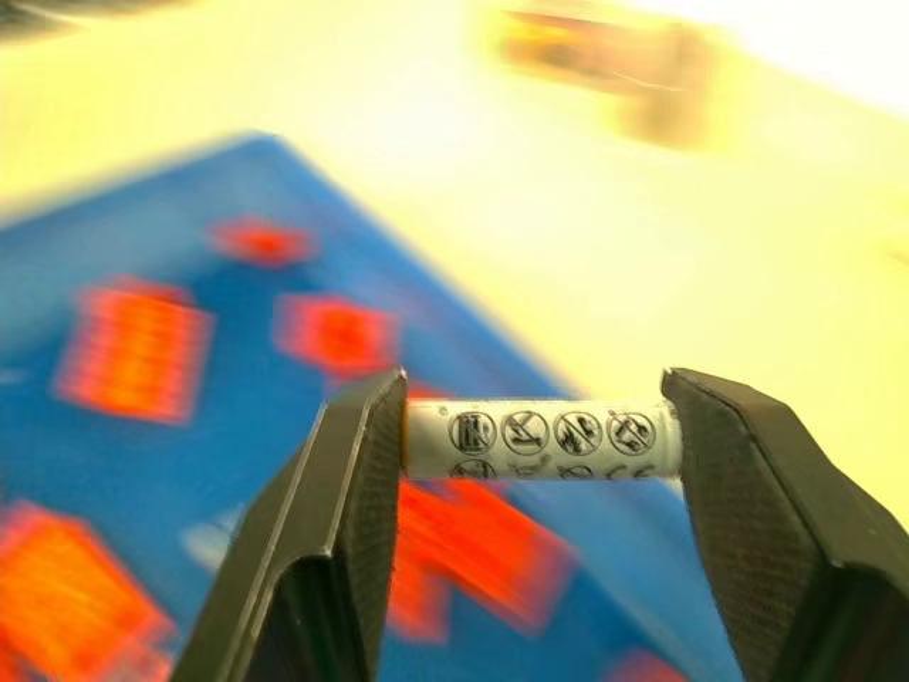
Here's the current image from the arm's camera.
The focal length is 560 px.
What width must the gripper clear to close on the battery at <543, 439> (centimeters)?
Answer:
1.3 cm
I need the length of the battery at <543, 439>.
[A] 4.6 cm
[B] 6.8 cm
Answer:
[A] 4.6 cm
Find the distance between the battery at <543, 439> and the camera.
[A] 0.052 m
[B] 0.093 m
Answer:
[B] 0.093 m
